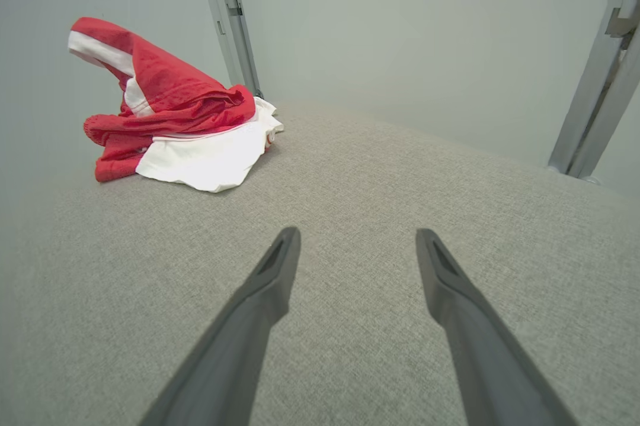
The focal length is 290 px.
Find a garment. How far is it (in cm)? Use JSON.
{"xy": [206, 161], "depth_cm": 32.9}
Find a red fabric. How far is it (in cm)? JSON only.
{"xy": [198, 107], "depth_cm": 34.8}
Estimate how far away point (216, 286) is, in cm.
20.5
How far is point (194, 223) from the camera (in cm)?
25.9
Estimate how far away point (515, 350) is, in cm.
6.3
